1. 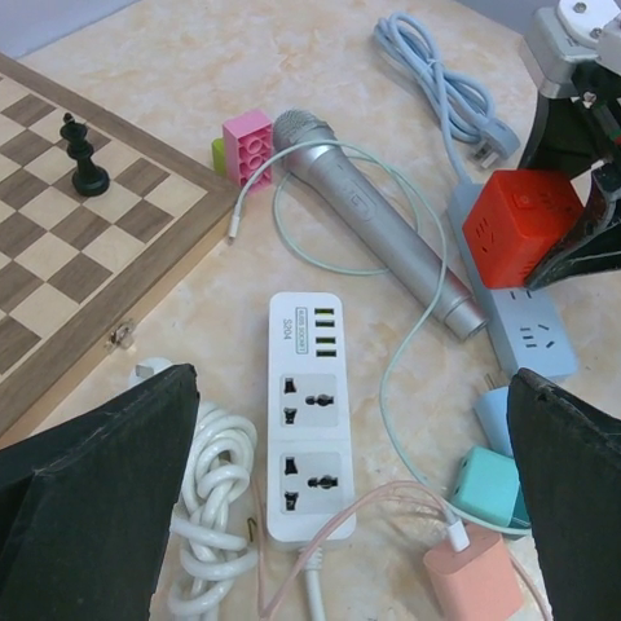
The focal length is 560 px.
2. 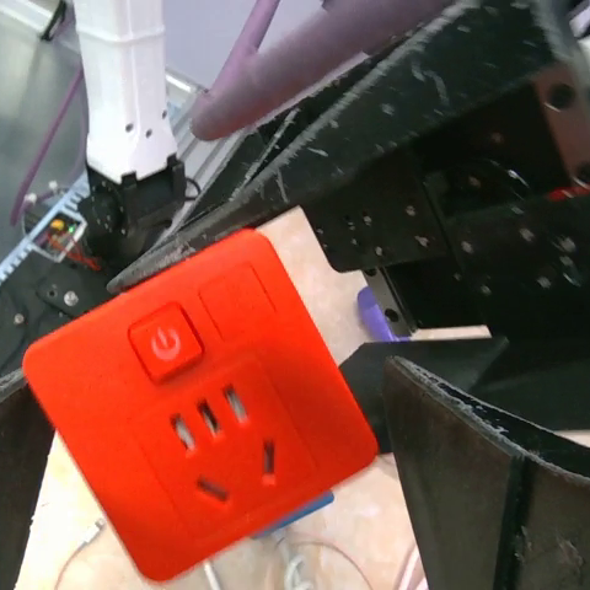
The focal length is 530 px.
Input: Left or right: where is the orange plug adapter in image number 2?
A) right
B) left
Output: B
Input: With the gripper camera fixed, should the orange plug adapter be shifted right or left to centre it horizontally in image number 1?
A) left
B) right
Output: A
